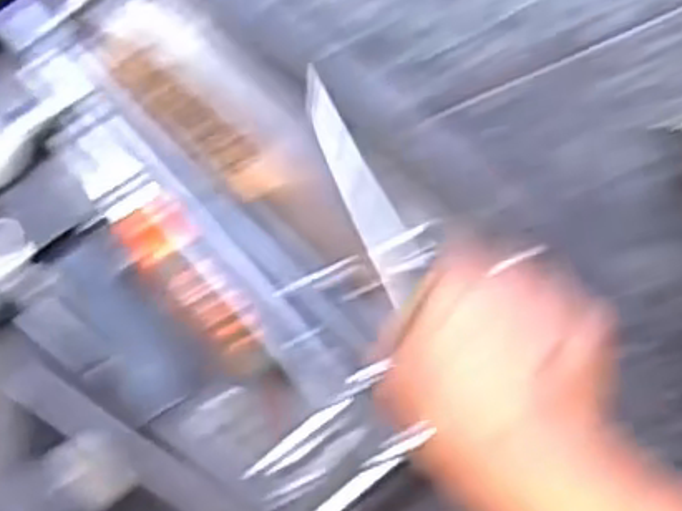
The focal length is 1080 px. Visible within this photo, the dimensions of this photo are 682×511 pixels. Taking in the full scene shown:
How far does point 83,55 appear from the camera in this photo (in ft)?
1.939

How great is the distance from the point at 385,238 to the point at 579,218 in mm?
151

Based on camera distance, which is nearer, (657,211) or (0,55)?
(0,55)

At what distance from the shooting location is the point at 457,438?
18.65 inches

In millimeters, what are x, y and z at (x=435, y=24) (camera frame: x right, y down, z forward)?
(54, -134, 629)

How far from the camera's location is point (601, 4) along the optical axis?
641 mm

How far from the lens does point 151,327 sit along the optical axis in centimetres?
60.6

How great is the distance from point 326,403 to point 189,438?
3.37 inches

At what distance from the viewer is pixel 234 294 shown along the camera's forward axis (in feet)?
1.973

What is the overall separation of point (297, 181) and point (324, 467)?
0.559 feet

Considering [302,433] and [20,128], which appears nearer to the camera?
[20,128]

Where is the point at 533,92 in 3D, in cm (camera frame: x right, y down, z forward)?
(11.3, -9.6, 64.4)

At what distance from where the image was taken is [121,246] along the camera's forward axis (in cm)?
60.0

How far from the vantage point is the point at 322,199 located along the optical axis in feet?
2.022

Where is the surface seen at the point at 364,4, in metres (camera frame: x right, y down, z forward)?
(0.013, -0.144, 0.619)

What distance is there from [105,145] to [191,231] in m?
0.070

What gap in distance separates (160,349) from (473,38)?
10.02 inches

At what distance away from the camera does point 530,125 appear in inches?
25.55

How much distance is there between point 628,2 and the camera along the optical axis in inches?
25.30

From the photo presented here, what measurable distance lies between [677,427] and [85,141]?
0.400 metres
